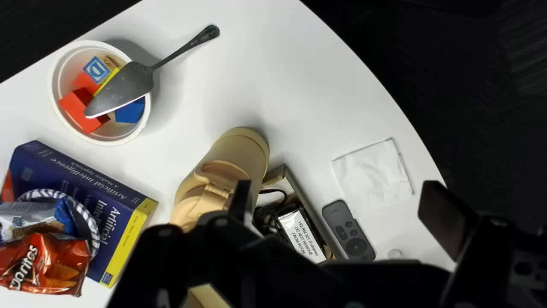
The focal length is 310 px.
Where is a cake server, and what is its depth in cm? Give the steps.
Location: (128, 83)
Edges: (84, 110), (219, 29)
Apparent size = √((219 − 84)² + (110 − 29)²) = 157 px
Physical size ≈ 22.4 cm
Depth = focal length × physical size ÷ apparent size = 310 × 22.4 ÷ 157 = 44.2 cm
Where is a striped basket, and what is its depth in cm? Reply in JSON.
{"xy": [90, 222], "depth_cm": 50.9}
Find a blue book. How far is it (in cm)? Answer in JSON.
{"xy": [111, 205], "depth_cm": 53.4}
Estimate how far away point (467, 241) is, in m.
0.097
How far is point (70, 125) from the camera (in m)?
0.474
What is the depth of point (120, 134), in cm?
49.0
